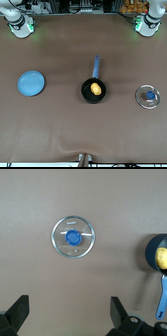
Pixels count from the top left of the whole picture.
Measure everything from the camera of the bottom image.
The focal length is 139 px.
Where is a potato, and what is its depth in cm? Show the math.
Location: (163, 258)
Opposite edges: (163, 247), (163, 268)
Size in pixels = 268 - 247 = 21 px
Physical size ≈ 8.5 cm
Distance = focal length * physical size / size in pixels = 139 * 8.5 / 21 = 56.3 cm
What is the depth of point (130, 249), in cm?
58.8
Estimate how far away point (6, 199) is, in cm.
53.7
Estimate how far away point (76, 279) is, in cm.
60.2
